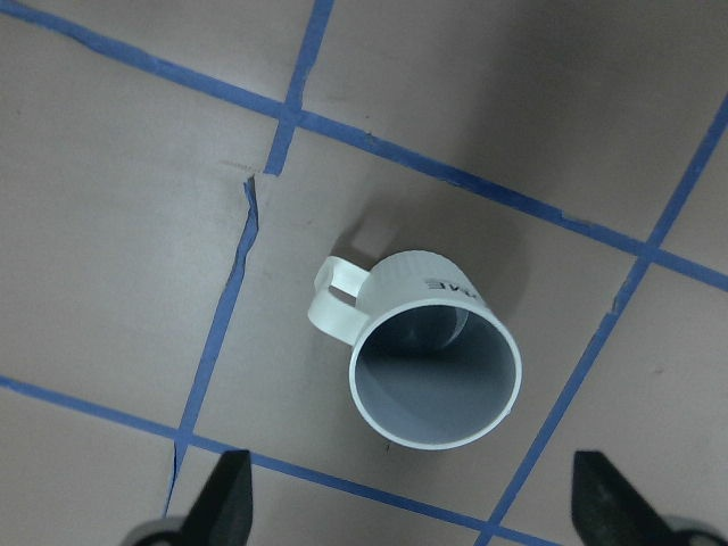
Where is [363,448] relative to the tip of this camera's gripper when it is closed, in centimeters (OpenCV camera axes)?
(-1.6, 6.8, 21.7)

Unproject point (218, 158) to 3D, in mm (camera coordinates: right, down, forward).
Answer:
(-88, -67, 309)

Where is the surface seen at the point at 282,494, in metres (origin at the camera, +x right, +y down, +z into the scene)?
(-0.064, 0.164, 0.388)

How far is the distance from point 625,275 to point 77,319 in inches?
13.94

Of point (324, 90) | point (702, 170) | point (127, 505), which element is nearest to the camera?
point (324, 90)

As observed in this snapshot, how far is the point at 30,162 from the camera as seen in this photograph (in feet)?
1.01

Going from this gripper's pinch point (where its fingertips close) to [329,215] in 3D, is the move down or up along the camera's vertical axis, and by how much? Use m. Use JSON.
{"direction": "up", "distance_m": 0.093}

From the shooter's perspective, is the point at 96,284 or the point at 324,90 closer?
the point at 324,90

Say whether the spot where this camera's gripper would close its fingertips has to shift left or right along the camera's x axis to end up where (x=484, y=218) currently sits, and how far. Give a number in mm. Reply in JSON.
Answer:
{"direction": "right", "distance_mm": 59}

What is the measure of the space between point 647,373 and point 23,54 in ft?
1.43

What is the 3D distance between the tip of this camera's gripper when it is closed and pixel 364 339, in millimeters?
88

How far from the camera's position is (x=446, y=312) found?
1.109 ft

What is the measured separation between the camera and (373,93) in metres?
0.30

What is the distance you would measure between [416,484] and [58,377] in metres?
0.26

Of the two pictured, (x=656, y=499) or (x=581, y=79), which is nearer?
(x=581, y=79)

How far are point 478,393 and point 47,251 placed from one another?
27.3 cm

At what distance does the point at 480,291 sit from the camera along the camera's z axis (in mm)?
340

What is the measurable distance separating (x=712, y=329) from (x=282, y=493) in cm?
32.2

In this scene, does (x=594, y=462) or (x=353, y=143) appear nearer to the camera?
(x=594, y=462)

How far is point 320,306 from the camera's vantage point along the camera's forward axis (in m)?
0.27

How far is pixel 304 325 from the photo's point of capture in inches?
13.58

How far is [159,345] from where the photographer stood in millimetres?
347

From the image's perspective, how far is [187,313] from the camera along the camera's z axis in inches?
13.38

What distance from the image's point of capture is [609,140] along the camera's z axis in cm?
31.1

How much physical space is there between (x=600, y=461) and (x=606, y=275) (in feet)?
0.75

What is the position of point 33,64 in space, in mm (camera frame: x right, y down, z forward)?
(-186, -115, 290)

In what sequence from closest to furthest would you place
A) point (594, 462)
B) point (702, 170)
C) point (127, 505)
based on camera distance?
point (594, 462), point (702, 170), point (127, 505)
